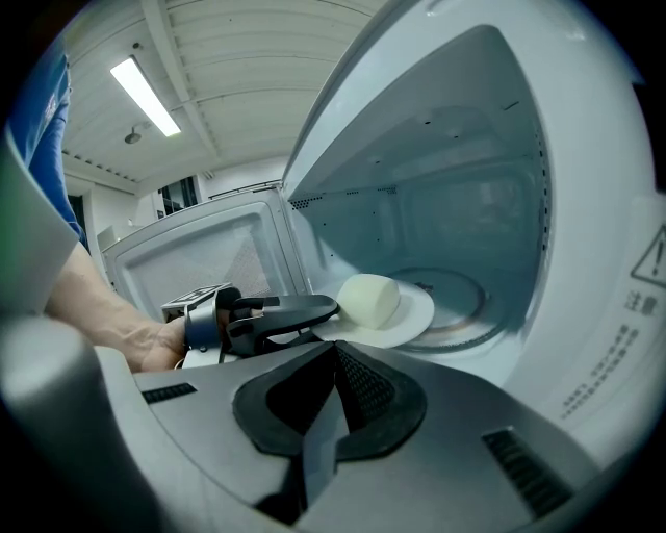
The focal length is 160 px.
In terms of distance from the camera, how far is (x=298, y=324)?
12.6cm

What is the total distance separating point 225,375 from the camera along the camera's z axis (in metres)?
0.053

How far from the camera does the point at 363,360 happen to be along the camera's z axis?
0.074 m

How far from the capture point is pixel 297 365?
0.069 m

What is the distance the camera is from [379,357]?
0.076 meters

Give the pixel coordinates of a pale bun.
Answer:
(372, 301)

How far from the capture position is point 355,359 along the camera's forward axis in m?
0.077

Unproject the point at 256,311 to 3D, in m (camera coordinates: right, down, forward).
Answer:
(-0.068, 0.042, 0.125)

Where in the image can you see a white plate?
(407, 311)

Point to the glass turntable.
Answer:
[462, 303]

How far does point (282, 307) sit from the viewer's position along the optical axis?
127mm

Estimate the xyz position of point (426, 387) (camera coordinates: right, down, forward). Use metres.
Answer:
(0.037, 0.051, 0.049)

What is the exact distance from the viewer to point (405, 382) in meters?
0.054
